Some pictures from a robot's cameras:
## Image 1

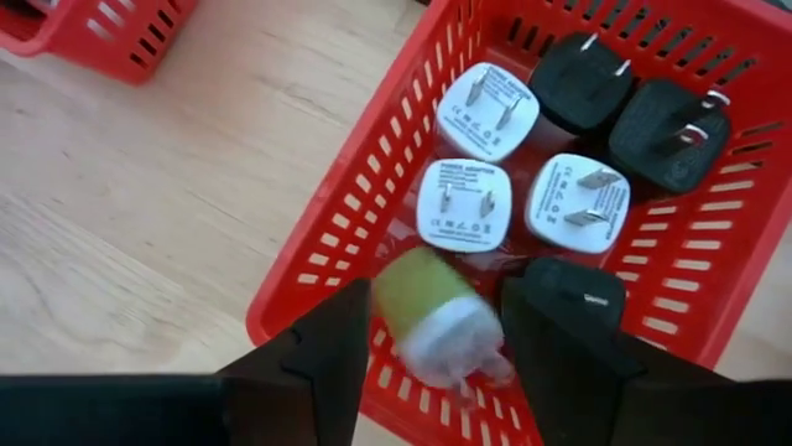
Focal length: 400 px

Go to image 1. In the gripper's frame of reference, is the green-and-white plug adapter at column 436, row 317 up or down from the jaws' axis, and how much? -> Down 0.4 centimetres
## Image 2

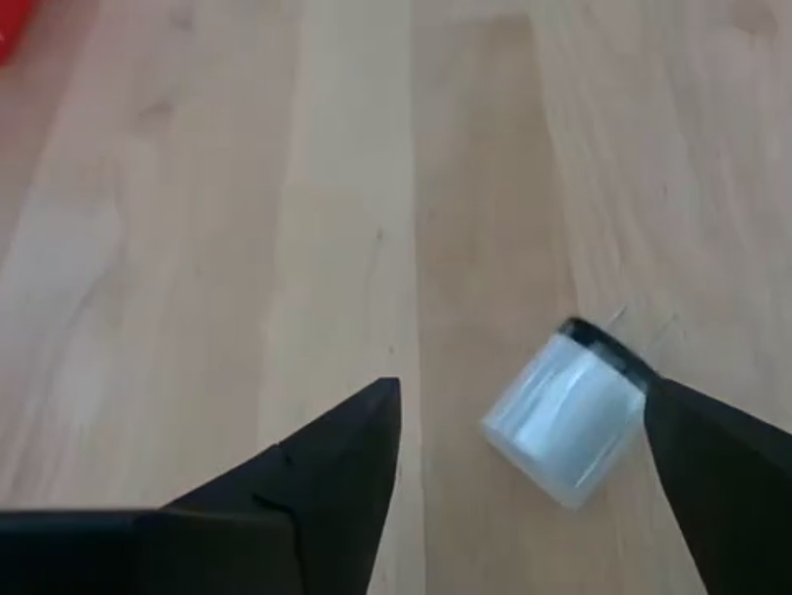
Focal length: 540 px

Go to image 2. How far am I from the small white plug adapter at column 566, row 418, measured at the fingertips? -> 1.4 centimetres
